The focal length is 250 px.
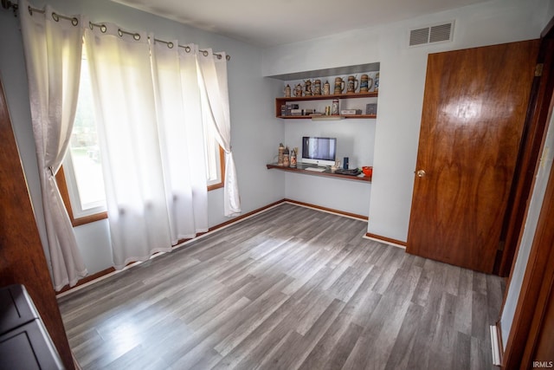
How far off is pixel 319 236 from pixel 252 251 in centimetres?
89

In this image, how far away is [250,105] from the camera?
3.51 metres

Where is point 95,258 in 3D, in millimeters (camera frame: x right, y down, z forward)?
(-1652, 670, 2268)

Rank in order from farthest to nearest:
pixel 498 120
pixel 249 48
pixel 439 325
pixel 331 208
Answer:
pixel 331 208 > pixel 249 48 > pixel 498 120 > pixel 439 325

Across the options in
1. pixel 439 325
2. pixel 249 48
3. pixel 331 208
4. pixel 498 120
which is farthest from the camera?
pixel 331 208

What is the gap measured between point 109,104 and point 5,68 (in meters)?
0.60

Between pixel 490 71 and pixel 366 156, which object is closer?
pixel 490 71

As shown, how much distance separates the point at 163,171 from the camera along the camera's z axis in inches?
100

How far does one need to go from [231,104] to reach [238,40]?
800 mm

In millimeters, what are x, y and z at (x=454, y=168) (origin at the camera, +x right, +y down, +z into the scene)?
(1649, -153, 2318)

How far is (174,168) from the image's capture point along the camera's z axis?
2.65 m

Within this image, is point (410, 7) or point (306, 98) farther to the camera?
point (306, 98)

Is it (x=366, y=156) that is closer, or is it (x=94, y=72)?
(x=94, y=72)

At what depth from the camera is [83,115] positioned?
6.87 feet

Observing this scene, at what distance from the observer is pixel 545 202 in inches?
45.1

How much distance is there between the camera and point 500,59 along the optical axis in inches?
79.0

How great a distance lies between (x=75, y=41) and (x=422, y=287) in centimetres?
341

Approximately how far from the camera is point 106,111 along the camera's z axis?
6.86 feet

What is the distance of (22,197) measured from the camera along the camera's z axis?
0.99m

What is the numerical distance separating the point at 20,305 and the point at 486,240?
3156mm

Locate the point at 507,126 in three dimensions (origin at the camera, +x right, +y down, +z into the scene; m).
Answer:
(1.91, -0.49, 2.06)

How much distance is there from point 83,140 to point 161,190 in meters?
0.76

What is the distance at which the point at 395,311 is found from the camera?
6.19 feet
